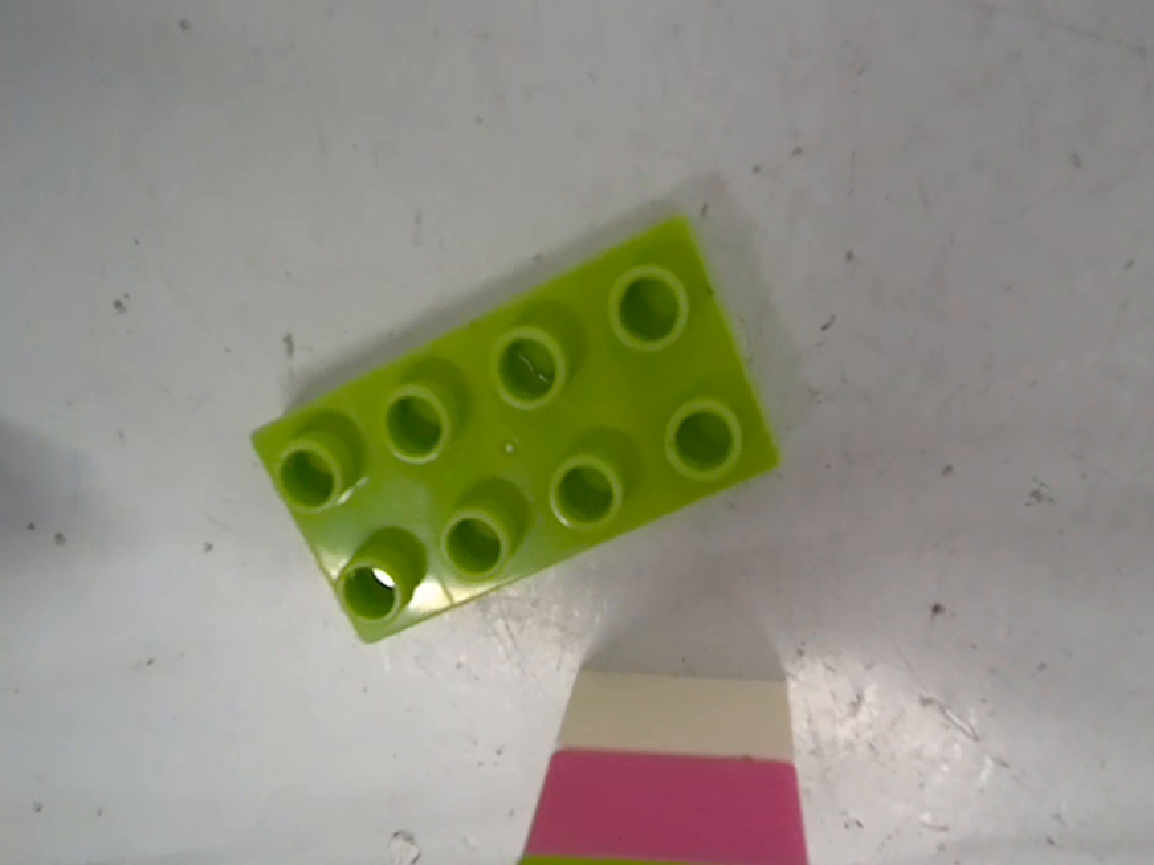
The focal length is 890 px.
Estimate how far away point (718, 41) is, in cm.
10.7
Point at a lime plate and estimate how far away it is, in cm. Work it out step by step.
Position in the image: (517, 428)
Edges: (311, 553), (734, 335)
Span in the image = sqrt((734 - 311)^2 + (553 - 335)^2) = 476 px
Actual span: about 6.2 cm
Depth = focal length * actual span / span in the image = 890 * 6.2 / 476 = 11.6 cm
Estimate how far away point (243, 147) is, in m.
0.11
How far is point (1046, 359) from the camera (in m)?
0.11
